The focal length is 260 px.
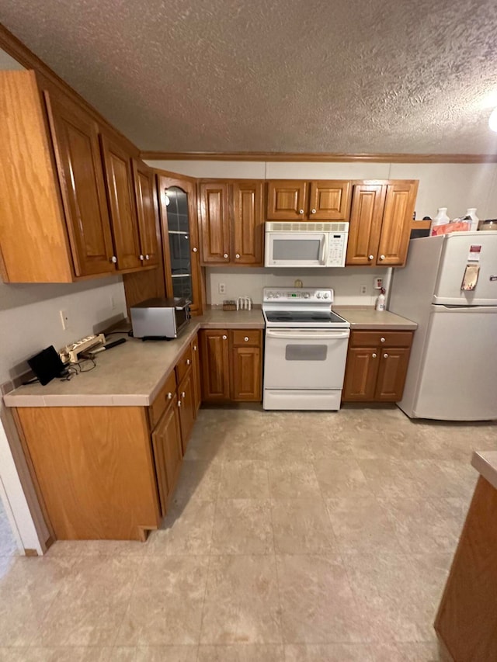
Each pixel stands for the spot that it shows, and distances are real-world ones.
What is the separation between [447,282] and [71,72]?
9.25 ft

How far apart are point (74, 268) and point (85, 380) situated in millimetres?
543

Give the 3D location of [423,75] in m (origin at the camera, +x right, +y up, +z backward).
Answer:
(0.95, 1.39, -1.44)

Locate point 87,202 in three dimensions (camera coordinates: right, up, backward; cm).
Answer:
(-79, 63, -129)

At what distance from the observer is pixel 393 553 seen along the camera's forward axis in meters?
1.41

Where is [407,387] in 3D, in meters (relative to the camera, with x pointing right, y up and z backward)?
(1.52, -0.54, -2.53)

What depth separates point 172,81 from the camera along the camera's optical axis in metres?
1.48

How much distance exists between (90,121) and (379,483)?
2.75 m

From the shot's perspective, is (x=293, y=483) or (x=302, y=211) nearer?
(x=293, y=483)

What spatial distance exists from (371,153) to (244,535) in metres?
3.30

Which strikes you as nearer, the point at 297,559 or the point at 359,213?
the point at 297,559

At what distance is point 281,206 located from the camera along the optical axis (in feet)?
7.97

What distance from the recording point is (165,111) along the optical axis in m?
1.79

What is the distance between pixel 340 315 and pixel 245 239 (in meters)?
1.22

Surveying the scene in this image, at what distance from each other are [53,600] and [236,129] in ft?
9.99

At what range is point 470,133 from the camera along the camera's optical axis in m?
2.12

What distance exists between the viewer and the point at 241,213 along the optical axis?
8.01ft

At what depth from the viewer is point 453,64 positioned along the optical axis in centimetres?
135

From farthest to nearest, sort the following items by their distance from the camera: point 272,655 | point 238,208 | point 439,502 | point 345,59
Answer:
point 238,208
point 439,502
point 345,59
point 272,655

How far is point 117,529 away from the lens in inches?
56.1

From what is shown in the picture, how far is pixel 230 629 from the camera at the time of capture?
3.67 ft

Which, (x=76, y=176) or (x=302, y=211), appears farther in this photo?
(x=302, y=211)

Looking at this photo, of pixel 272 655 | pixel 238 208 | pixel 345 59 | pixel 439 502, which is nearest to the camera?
pixel 272 655
